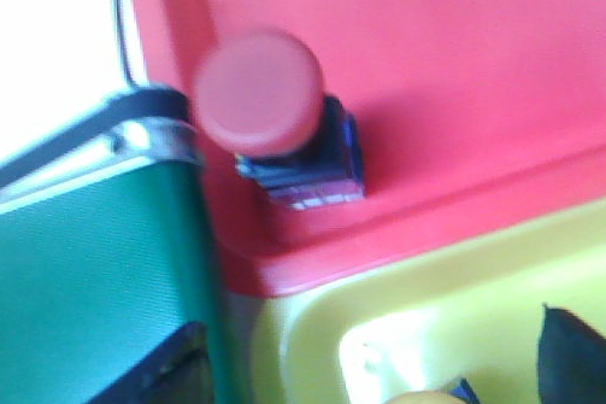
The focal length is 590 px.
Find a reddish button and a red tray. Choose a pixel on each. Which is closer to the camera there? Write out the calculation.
Reddish button: pixel (260, 83), depth ≈ 17.1 cm
Red tray: pixel (525, 71), depth ≈ 24.5 cm
Compare the depths: 17.1 < 24.5
Closer to the camera: reddish button
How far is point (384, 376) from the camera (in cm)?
22.4
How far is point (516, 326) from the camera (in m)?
0.221
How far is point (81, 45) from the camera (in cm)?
28.3
